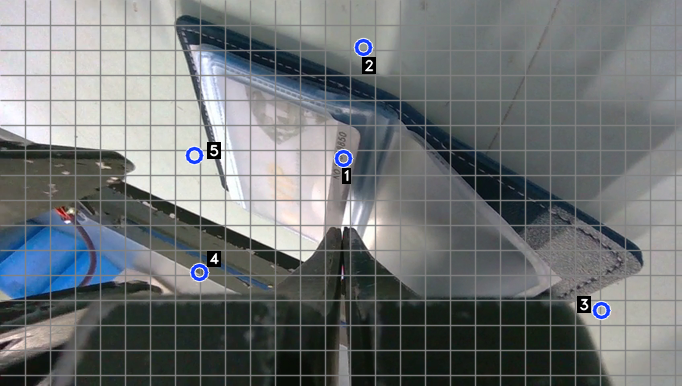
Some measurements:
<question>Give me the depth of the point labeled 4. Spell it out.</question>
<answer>thirty-seven centimetres</answer>
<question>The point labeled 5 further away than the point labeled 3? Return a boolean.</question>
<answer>true</answer>
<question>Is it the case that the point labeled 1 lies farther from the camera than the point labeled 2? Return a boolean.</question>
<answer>true</answer>
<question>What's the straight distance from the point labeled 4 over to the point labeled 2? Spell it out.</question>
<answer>thirty-four centimetres</answer>
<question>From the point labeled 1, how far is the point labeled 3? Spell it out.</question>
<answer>twelve centimetres</answer>
